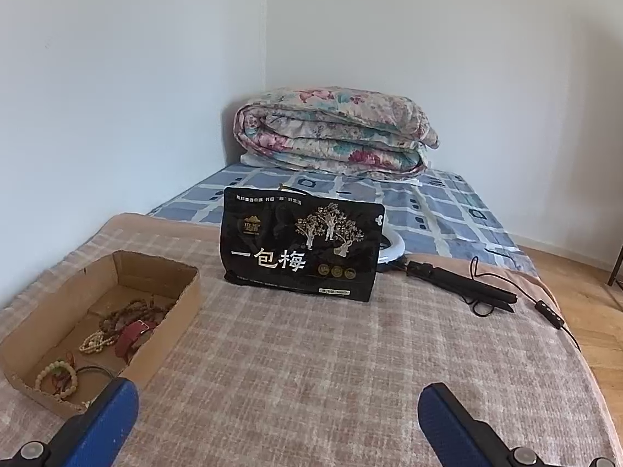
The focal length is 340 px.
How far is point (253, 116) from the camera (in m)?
1.130
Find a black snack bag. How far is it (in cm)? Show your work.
Location: (302, 252)
Edges: (221, 230), (379, 253)
Apparent size = √((379 - 221)² + (253 - 230)²) = 160 px
Physical size ≈ 23.6 cm
Distance = focal length · physical size / apparent size = 340 · 23.6 / 160 = 50.2 cm
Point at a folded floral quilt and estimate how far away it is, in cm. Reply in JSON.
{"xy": [335, 131], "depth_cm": 111.7}
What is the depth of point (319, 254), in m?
0.493
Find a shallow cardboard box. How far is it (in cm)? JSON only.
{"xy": [173, 318], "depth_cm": 38.7}
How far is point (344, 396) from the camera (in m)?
0.353
